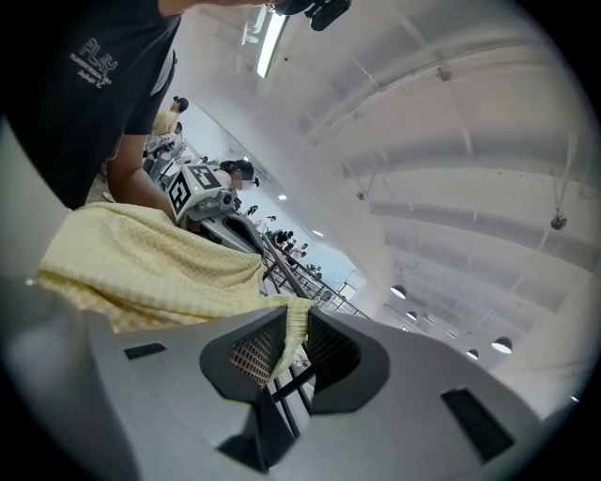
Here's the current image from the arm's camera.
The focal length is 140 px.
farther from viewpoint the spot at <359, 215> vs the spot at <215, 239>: The spot at <359, 215>
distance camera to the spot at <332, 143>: 3.09 metres
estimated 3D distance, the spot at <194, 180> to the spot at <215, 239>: 0.10 metres
